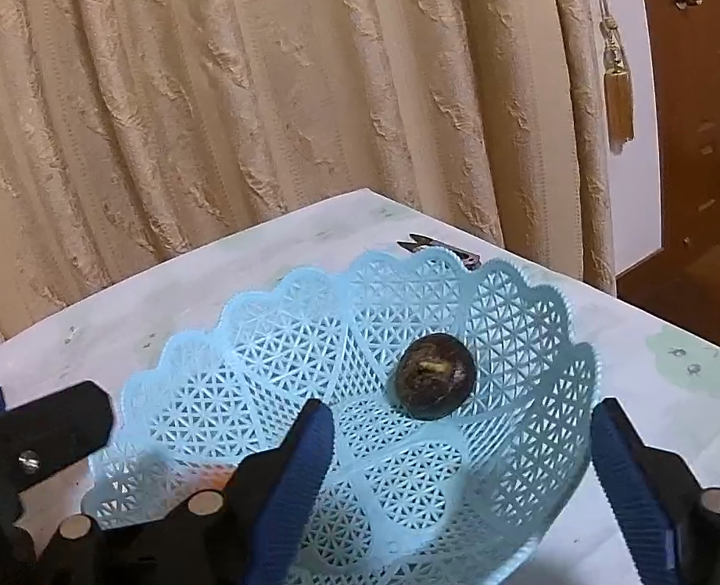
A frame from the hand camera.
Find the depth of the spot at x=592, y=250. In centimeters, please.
94.3 cm
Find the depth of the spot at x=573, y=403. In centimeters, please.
15.0 cm
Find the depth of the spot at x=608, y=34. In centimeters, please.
93.0 cm
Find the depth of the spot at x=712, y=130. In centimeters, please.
124.6 cm
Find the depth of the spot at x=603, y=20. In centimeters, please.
92.0 cm
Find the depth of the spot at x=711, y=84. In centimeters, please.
117.2 cm
